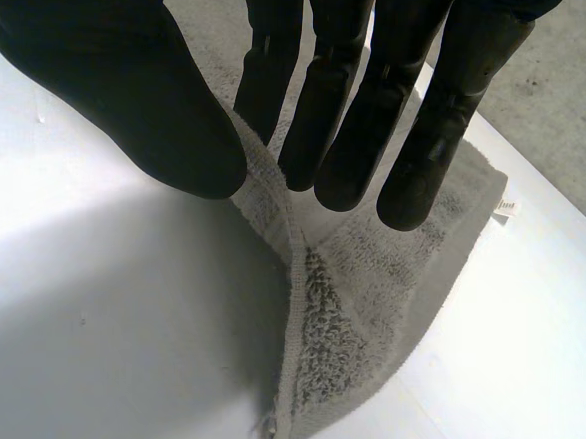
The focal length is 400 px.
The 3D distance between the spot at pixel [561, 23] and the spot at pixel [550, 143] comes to 15.9 centimetres.
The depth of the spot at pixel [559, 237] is 49.2 centimetres.
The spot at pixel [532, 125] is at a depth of 58.3 centimetres.
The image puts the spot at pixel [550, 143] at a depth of 57.4 centimetres.
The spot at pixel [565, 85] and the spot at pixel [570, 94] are 1.4 centimetres apart.
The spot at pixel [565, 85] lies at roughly 54.7 centimetres from the camera.
